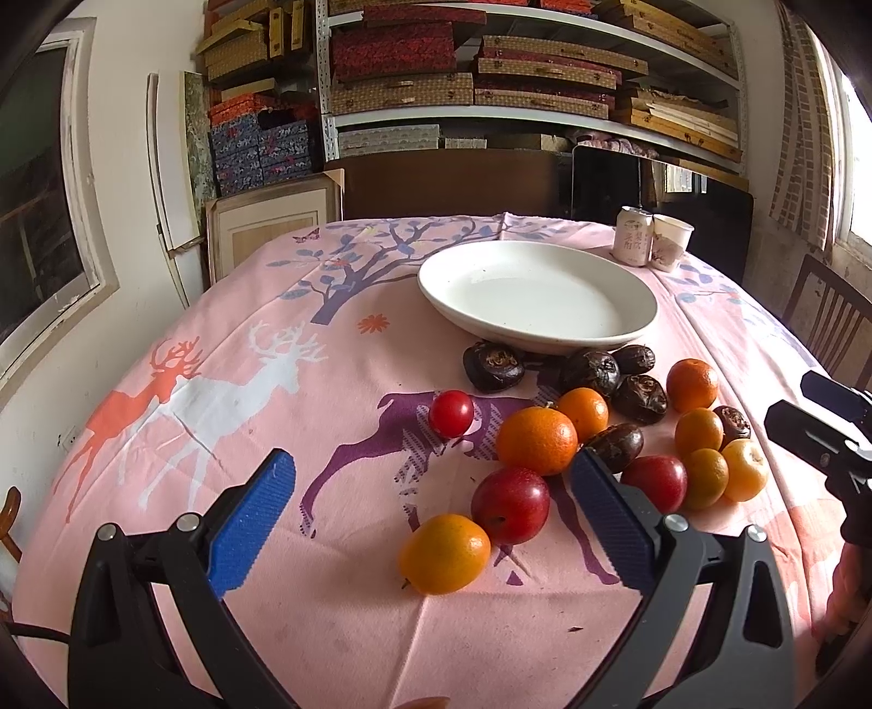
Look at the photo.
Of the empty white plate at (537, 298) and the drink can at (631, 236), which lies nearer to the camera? the empty white plate
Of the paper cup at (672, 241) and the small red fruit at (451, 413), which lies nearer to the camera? the small red fruit
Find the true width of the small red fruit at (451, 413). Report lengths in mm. 28 millimetres
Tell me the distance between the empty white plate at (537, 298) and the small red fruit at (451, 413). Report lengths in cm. 20.9 centimetres
